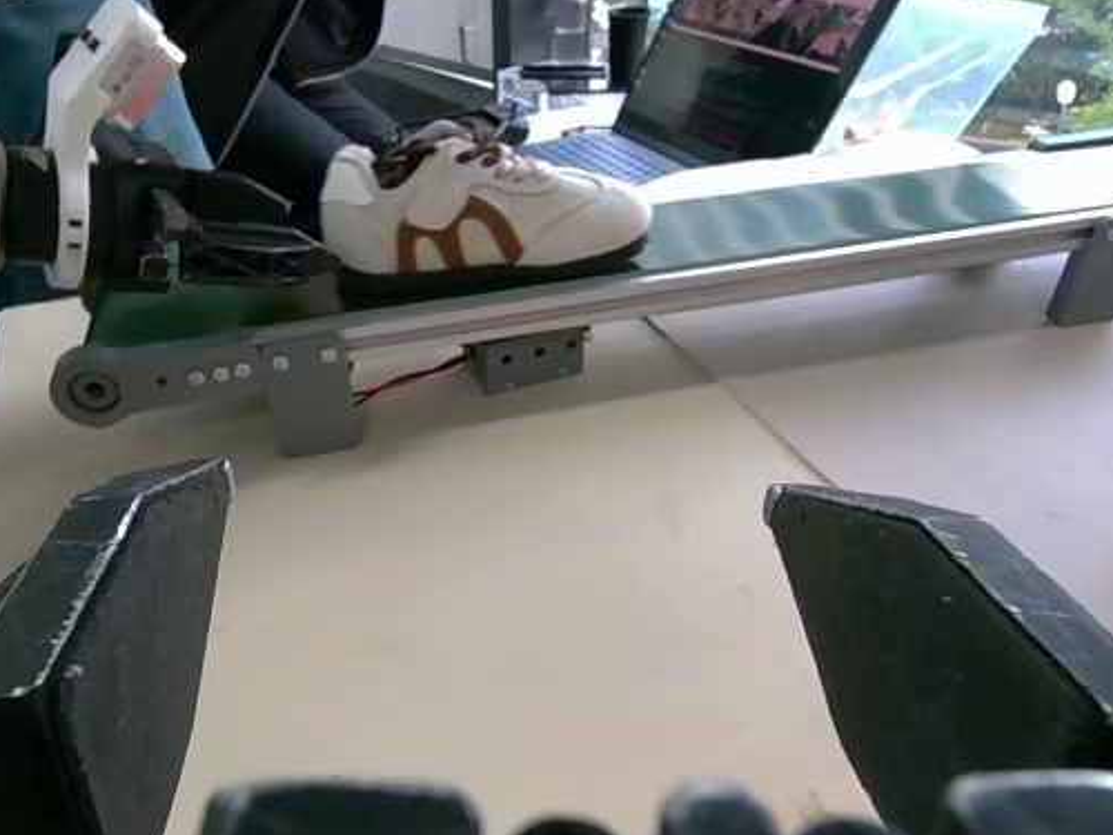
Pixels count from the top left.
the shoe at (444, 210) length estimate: 14.8 cm.
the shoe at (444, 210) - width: 6.7 cm.
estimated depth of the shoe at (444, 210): 39.5 cm.
